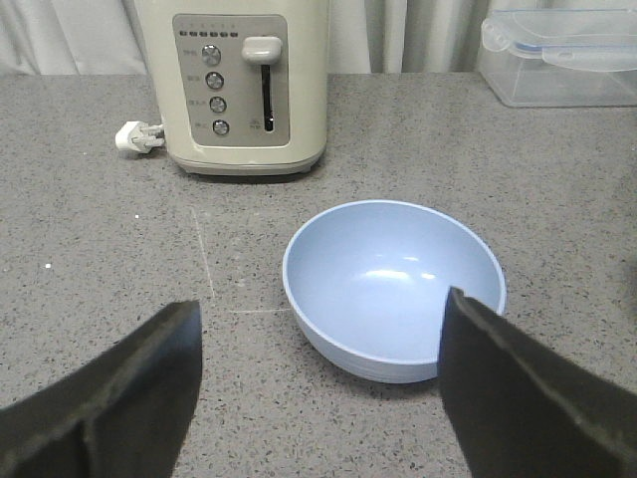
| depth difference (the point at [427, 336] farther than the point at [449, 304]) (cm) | 21.2 |
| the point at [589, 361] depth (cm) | 31.3 |
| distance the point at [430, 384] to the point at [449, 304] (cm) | 21.4 |
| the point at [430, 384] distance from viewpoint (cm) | 30.1 |
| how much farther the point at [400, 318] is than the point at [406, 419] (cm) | 5.0 |
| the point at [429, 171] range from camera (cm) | 47.6 |
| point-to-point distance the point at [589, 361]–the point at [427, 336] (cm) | 10.2 |
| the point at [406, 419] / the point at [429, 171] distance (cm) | 25.8 |
